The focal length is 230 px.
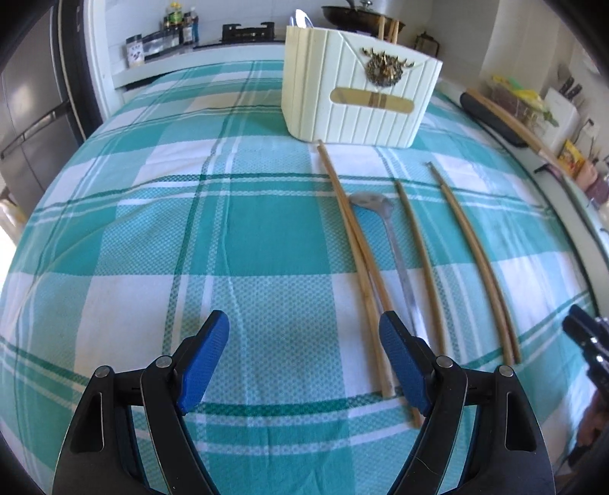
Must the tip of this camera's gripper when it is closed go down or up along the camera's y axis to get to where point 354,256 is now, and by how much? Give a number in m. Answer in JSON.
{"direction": "up", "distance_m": 0.032}

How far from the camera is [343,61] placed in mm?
154

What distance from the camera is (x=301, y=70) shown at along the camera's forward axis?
16.9 cm

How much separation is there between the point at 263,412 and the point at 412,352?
0.08 metres

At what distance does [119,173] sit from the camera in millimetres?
185

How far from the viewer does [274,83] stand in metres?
0.36

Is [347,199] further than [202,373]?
Yes

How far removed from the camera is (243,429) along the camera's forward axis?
9.0 cm

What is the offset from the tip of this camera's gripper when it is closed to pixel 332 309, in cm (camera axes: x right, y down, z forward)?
(1.8, -0.2, 0.1)

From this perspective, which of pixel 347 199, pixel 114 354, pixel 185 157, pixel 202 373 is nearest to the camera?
pixel 202 373

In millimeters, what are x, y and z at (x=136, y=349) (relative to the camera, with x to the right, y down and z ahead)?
(-97, 57, 103)

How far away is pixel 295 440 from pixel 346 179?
197 millimetres

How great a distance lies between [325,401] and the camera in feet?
0.34

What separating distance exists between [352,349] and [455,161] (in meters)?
0.29

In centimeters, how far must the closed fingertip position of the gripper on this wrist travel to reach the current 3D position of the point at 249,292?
3.2

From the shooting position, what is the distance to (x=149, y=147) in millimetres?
212

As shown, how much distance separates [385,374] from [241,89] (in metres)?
0.44

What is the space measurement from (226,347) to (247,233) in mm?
76

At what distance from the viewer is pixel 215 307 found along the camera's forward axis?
125 mm

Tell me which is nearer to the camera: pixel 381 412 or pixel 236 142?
pixel 381 412

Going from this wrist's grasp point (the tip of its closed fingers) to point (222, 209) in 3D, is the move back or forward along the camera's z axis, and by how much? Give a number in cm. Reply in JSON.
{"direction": "forward", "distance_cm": 3.6}

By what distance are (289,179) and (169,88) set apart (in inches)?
17.12

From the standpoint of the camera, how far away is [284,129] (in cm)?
24.4

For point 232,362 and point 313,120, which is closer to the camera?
point 232,362

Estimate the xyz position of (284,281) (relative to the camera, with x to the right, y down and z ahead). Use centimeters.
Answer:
(-1.0, 1.8, 13.9)

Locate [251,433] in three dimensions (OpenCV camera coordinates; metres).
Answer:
(-0.025, 0.090, 0.089)

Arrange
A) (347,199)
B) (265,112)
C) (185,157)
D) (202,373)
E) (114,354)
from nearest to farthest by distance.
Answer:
1. (202,373)
2. (114,354)
3. (347,199)
4. (185,157)
5. (265,112)
